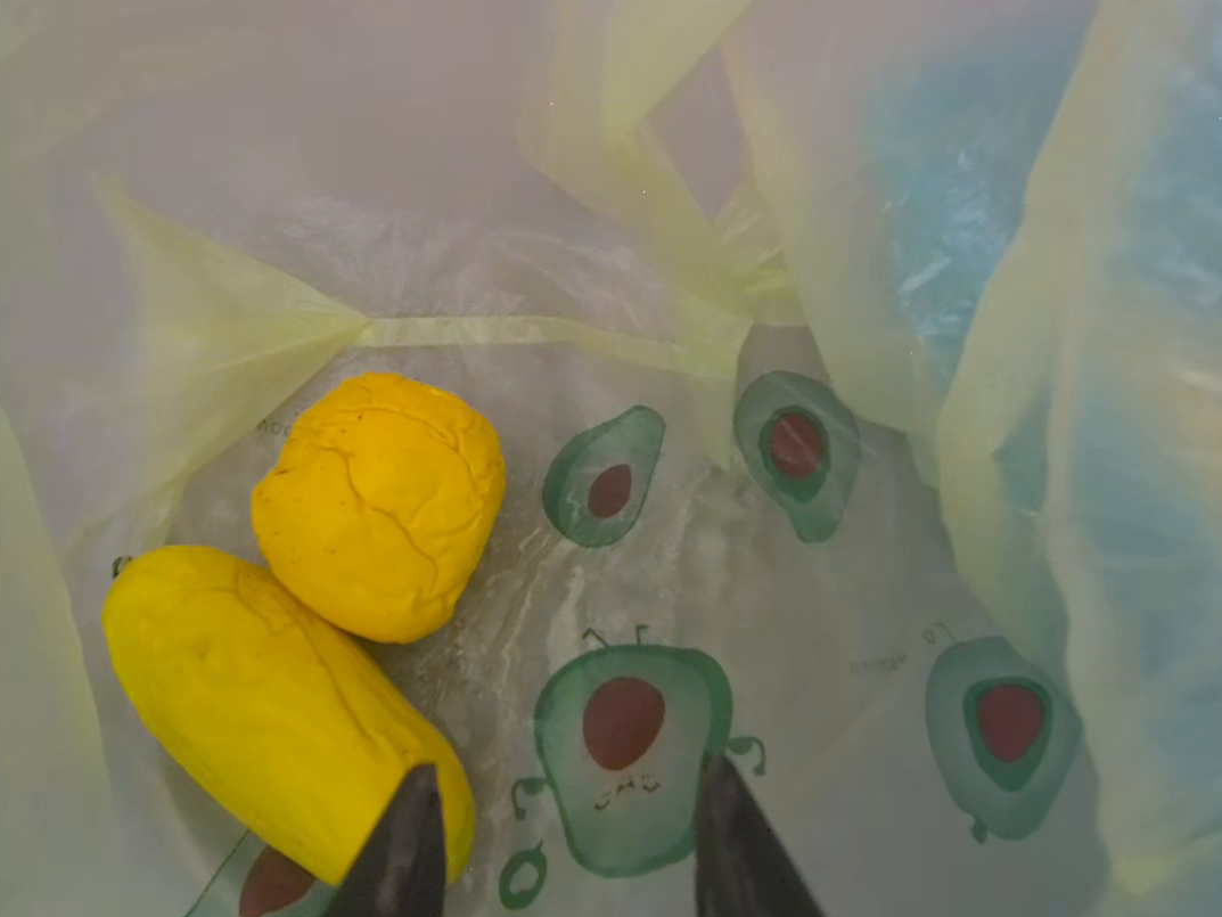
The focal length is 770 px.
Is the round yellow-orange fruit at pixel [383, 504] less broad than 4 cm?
no
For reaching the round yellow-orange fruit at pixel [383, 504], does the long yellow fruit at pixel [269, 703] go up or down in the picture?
up
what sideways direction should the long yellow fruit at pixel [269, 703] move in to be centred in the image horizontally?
right
